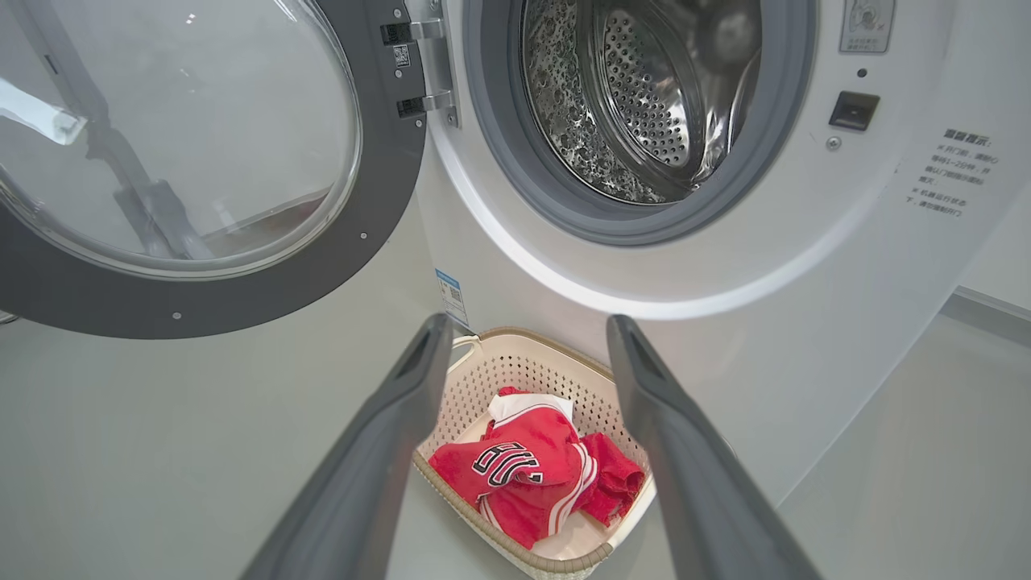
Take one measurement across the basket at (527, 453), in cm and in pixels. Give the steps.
Actual size ≈ 22.3 cm
Edges: (469, 523), (602, 365)
Size in the image = √((602 - 469)² + (523 - 365)²) = 207 px
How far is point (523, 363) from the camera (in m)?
0.55
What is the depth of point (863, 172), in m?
0.23
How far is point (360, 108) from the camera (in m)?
0.39
